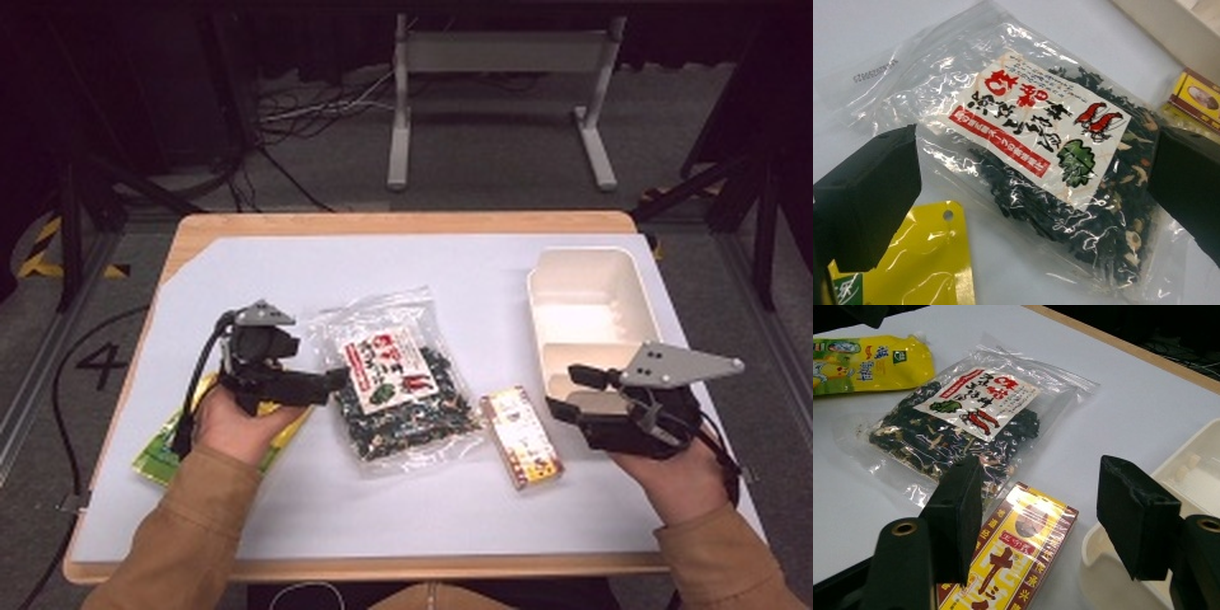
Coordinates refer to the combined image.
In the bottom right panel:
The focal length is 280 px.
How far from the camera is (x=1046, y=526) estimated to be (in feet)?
0.705

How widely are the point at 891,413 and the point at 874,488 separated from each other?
0.285 feet

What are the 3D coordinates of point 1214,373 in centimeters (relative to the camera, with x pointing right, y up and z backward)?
(119.8, 51.3, -165.7)

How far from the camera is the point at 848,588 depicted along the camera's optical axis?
0.201 ft

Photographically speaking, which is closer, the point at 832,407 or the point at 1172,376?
the point at 832,407

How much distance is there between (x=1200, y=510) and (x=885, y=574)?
195mm

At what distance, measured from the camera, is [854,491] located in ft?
0.854

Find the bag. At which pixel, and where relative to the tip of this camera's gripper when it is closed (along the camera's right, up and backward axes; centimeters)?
(964, 422), offset (-6.2, 4.3, -17.5)

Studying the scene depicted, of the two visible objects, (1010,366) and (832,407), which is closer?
(832,407)

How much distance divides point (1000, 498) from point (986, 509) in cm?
1.7

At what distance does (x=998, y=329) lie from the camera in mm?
492

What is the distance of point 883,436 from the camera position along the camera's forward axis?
27.9 centimetres

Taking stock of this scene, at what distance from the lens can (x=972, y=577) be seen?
0.619 ft

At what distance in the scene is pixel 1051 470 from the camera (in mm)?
283

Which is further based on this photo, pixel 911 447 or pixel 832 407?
pixel 832 407

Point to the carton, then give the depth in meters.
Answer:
(1018, 549), 0.202 meters

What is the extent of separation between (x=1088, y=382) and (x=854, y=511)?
327 millimetres

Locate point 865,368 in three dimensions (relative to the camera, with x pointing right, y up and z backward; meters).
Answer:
(-0.207, 0.121, -0.378)

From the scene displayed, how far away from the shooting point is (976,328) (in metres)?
0.490
